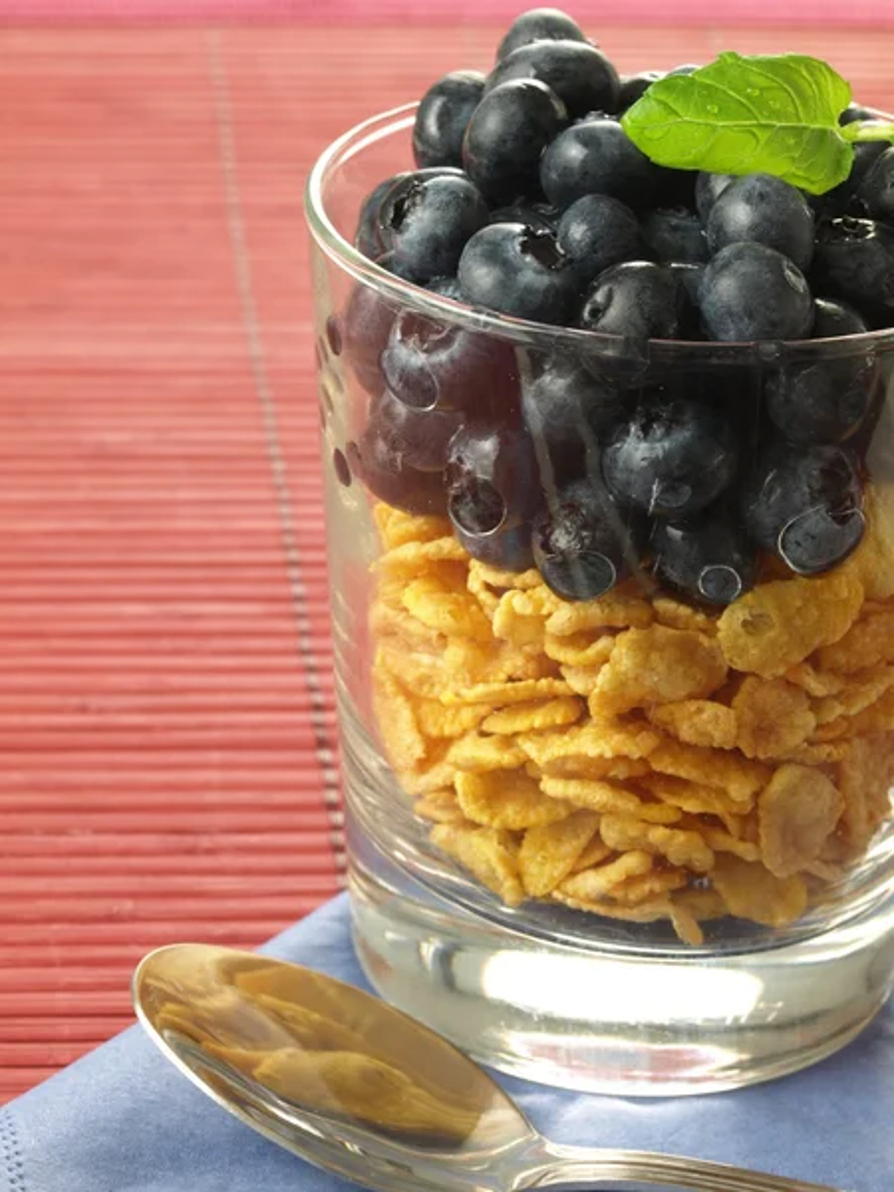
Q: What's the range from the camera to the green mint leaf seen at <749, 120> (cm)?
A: 35.1 centimeters
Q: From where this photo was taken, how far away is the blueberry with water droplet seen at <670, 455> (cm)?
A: 32.7 centimeters
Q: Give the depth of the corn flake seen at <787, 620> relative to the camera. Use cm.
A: 34.2 centimeters
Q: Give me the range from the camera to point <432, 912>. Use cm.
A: 38.7 centimeters
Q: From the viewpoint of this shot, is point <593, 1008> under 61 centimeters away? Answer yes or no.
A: yes
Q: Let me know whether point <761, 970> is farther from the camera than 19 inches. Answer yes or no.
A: no
